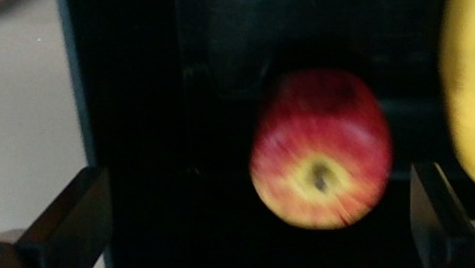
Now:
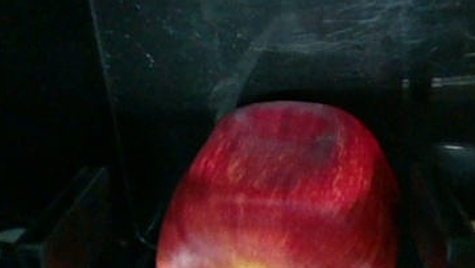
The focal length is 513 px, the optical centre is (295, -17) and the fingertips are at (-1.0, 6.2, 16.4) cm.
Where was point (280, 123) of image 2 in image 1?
[318, 79]
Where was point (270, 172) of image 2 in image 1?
[324, 105]
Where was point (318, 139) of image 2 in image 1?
[343, 87]
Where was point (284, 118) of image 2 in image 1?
[319, 77]
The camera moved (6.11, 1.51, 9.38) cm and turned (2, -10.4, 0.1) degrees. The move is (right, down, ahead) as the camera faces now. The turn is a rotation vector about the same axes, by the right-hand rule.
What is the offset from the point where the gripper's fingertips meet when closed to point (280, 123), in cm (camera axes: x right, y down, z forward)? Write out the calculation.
Match in image 1: (318, 79)
Lens distortion: small
Corrected for the turn = (318, 79) rotated by (-2, 10.4, -0.1) degrees = (414, 100)
Shift in x = 414 - 280 = 134 px
Pixels from centre = 414 - 295 = 119 px
Depth = (focal length * move right - pixels from centre * move ahead) / shift = (513 * 6.11 - 119 * 9.38) / 134 = (3134.43 - 1116.22) / 134 = 2018.21 / 134 = 15.1 cm
Right of the camera = (x - centre x) * depth / focal length = (280 - 295) * 15.1 / 513 = -0.4 cm
Down from the camera = (y - centre y) * depth / focal length = (123 - (-17)) * 15.1 / 513 = 4.1 cm
Offset = (right, down, depth) - fingertips = (-0.4, 4.1, 15.1) - (-1.0, 6.2, 16.4) = (0.6, -2.1, -1.3) cm
If I closed now, would that point be between the fingertips? no
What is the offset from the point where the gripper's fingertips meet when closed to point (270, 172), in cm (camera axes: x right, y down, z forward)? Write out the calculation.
Match in image 1: (324, 105)
Lens distortion: small
Corrected for the turn = (324, 105) rotated by (-2, 10.4, -0.1) degrees = (420, 128)
Shift in x = 420 - 270 = 150 px
Pixels from centre = 420 - 295 = 125 px
Depth = (focal length * move right - pixels from centre * move ahead) / shift = (513 * 6.11 - 125 * 9.38) / 150 = (3134.43 - 1172.5) / 150 = 1961.93 / 150 = 13.1 cm
Right of the camera = (x - centre x) * depth / focal length = (270 - 295) * 13.1 / 513 = -0.6 cm
Down from the camera = (y - centre y) * depth / focal length = (172 - (-17)) * 13.1 / 513 = 4.8 cm
Offset = (right, down, depth) - fingertips = (-0.6, 4.8, 13.1) - (-1.0, 6.2, 16.4) = (0.4, -1.4, -3.3) cm
If I closed now, would that point be between the fingertips? maybe
